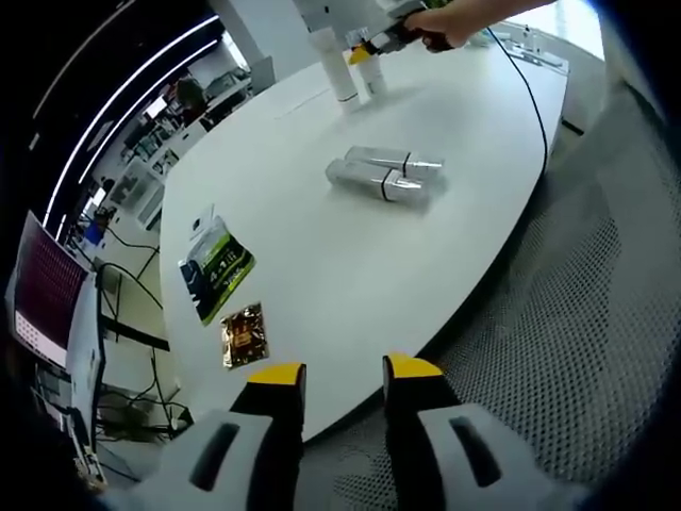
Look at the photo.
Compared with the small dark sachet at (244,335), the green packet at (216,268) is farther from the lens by 6.3 cm.
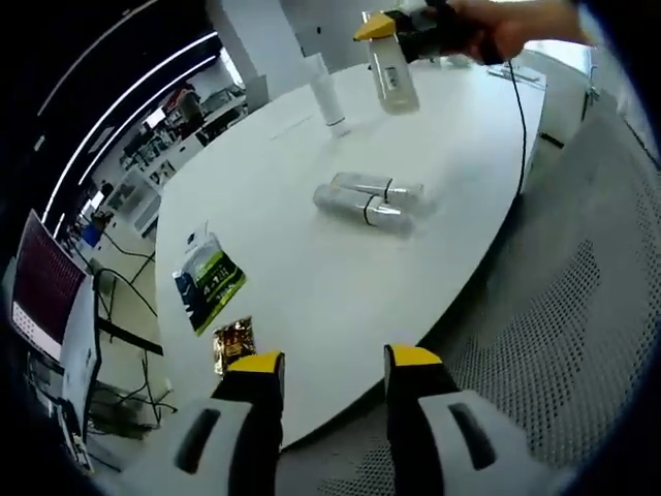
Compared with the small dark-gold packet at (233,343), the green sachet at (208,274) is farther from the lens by 7.7 cm.
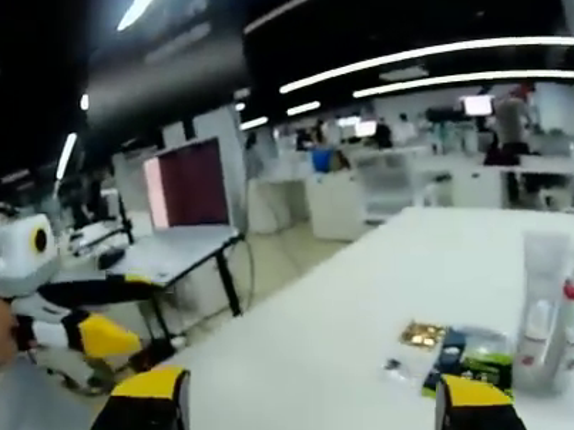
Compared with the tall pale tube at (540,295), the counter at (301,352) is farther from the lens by 20.5 cm.
